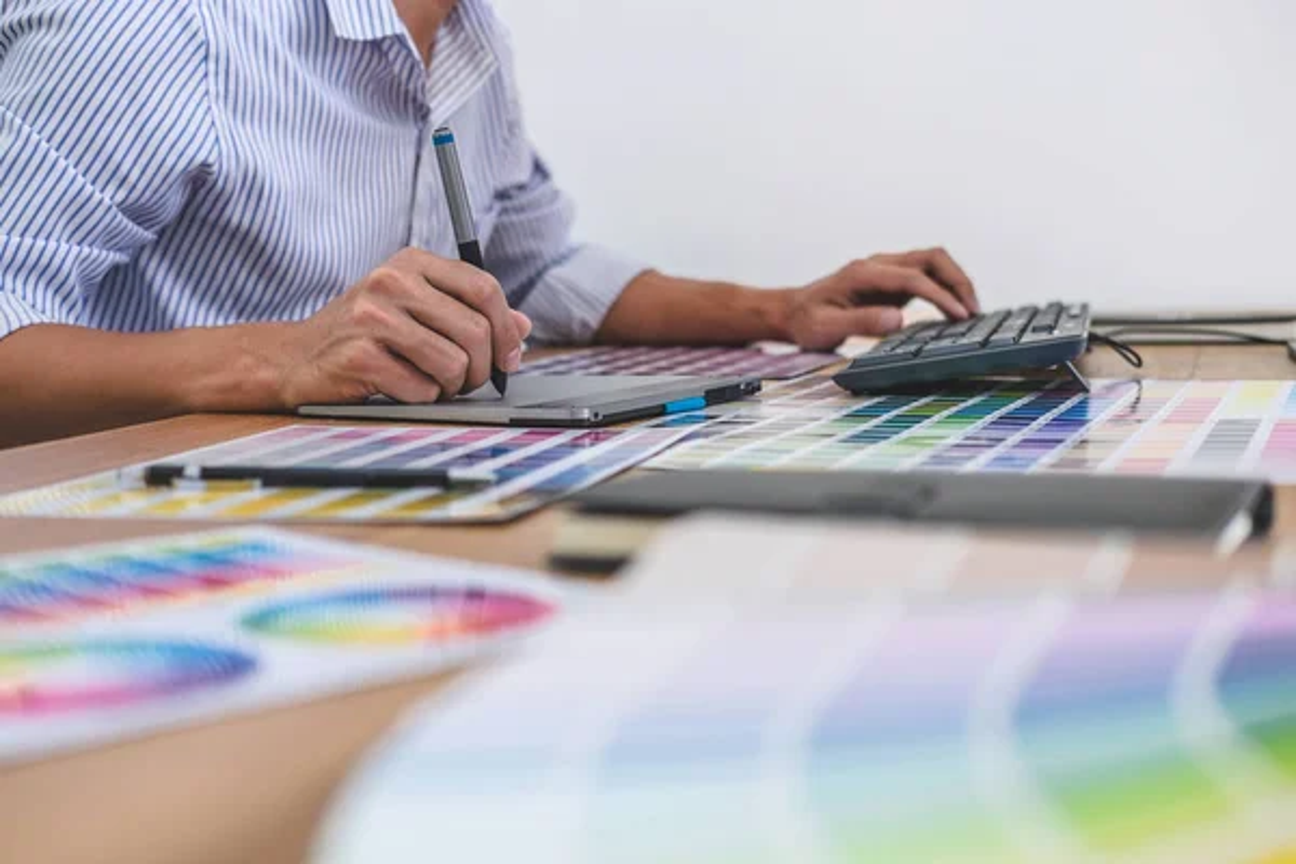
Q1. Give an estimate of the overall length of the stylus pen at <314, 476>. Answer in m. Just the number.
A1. 0.17

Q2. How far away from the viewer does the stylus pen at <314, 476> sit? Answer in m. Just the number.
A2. 1.12

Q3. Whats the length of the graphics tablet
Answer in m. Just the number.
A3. 0.25

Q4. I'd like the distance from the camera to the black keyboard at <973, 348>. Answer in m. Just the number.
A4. 1.40

